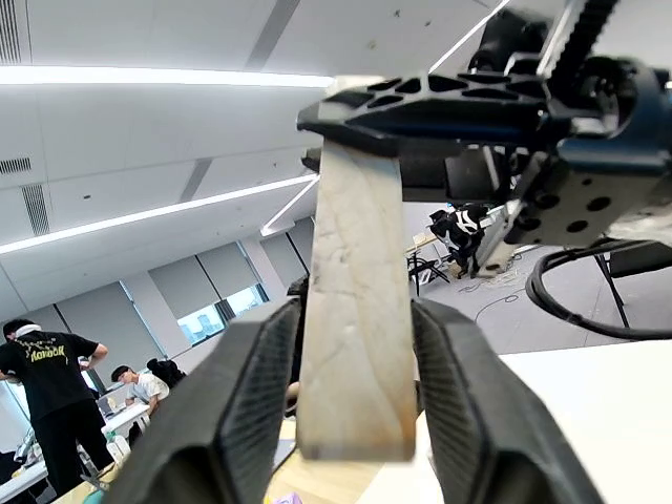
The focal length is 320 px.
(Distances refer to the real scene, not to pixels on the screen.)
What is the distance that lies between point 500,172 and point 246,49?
2198 mm

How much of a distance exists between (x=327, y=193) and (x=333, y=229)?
0.014m

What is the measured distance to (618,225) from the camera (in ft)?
0.383

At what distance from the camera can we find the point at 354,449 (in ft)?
0.257

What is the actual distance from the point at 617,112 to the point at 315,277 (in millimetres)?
102

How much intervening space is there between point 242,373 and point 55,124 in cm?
228.9

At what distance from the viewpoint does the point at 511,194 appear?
4.90 inches

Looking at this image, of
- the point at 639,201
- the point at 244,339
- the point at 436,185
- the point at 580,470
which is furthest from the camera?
the point at 436,185

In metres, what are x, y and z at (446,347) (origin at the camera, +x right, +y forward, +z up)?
(0.022, 0.070, -0.015)

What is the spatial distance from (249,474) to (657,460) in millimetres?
496

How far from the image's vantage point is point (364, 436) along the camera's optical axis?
0.078 m

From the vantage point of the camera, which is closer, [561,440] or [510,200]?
[561,440]

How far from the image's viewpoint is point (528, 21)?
15.5cm

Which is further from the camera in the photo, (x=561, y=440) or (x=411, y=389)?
(x=411, y=389)

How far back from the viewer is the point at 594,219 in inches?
4.21

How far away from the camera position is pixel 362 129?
11.0cm

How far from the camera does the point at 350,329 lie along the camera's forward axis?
87mm

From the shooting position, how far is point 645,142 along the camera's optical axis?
89 mm

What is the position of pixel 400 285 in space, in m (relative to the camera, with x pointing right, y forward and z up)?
(0.016, 0.092, -0.002)

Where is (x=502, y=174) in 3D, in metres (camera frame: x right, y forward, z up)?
(0.066, 0.137, 0.044)

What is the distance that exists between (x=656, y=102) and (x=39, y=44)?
1943 millimetres

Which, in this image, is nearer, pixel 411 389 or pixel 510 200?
pixel 411 389

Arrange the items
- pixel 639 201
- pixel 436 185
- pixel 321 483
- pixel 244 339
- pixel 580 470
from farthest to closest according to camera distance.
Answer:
pixel 321 483 → pixel 436 185 → pixel 639 201 → pixel 244 339 → pixel 580 470
